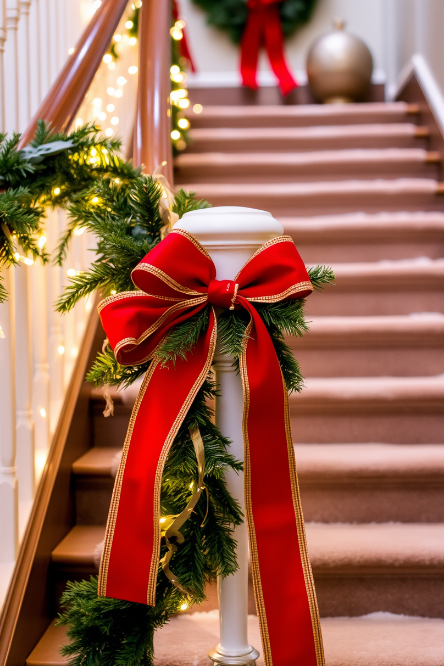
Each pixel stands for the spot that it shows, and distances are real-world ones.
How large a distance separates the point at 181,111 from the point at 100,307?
7.84 feet

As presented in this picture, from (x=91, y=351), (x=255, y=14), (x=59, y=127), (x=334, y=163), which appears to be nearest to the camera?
(x=59, y=127)

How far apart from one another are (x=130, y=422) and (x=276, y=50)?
368cm

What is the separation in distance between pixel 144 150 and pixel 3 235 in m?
0.35

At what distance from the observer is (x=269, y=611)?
2.94 ft

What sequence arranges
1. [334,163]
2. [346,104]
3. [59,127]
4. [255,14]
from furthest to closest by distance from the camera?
[255,14] > [346,104] > [334,163] > [59,127]

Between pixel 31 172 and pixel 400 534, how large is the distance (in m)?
1.10

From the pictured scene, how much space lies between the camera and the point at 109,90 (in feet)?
7.32

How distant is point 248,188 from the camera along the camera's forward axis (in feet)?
8.78

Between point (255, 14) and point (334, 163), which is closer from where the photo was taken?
point (334, 163)

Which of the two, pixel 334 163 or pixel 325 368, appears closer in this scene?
pixel 325 368

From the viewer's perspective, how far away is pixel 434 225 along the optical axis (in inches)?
95.3

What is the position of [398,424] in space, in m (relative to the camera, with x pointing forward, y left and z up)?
(1.86, -0.48, -0.25)

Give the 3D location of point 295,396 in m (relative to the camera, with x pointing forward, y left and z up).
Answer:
(1.83, -0.20, -0.17)

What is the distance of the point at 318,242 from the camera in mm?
2455

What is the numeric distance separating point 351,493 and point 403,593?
0.27 meters

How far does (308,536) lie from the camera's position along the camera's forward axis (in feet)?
5.02

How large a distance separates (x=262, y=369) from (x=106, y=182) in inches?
16.1

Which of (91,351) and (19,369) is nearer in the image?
(19,369)

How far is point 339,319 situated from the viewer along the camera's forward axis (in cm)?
210

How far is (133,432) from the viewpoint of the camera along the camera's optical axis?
2.99 ft

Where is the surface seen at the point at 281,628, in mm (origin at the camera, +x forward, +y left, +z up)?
(898, -78, -389)

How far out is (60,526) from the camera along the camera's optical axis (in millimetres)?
1504
